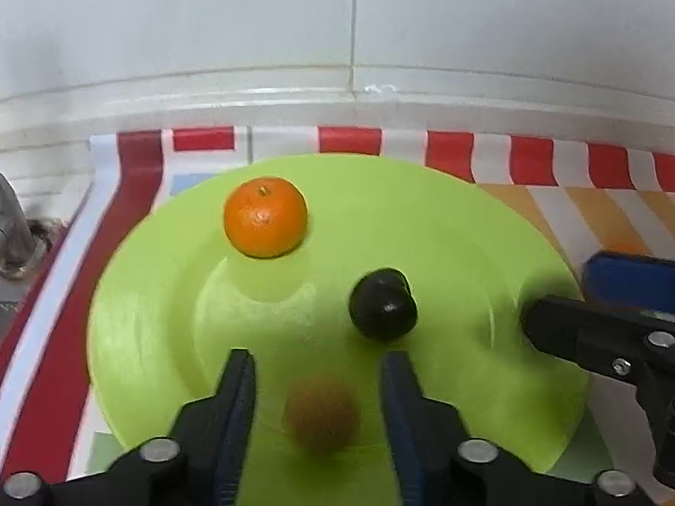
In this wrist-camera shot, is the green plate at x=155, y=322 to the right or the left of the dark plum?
Left.

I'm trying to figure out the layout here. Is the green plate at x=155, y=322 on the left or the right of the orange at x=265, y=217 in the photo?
Left.

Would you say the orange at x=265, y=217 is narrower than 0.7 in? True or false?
False.

